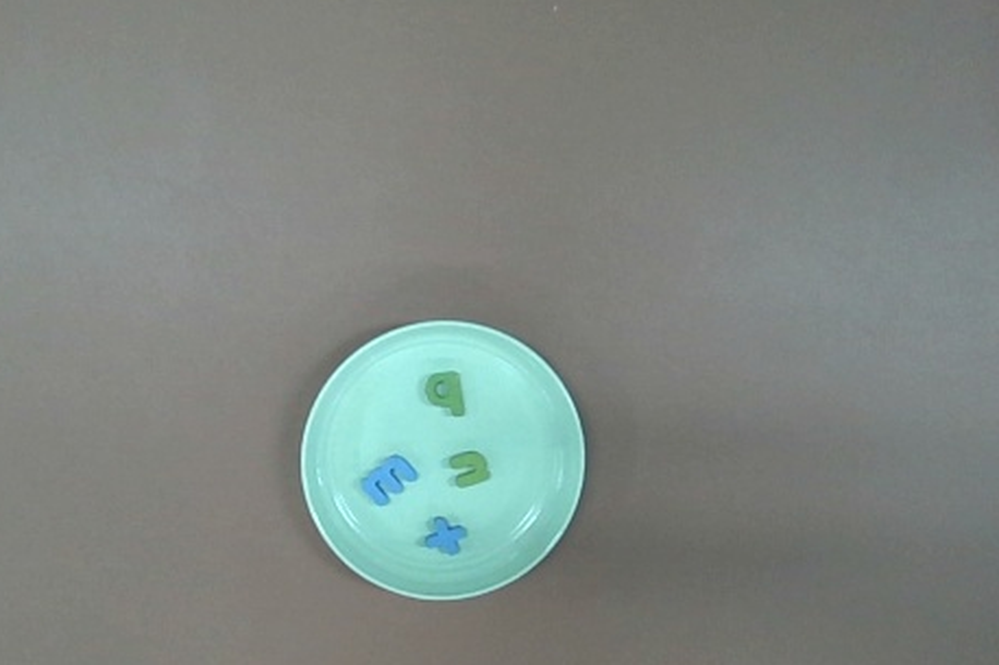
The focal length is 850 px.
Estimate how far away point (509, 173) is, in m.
0.59
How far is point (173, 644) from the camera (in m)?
0.64
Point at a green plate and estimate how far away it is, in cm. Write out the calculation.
Location: (443, 463)
Edges: (302, 460), (583, 460)
Apparent size = 583 − 302 = 281 px
Real size ≈ 20.0 cm
Depth = focal length × real size / apparent size = 850 × 20.0 / 281 = 60.5 cm
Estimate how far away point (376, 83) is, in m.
0.58
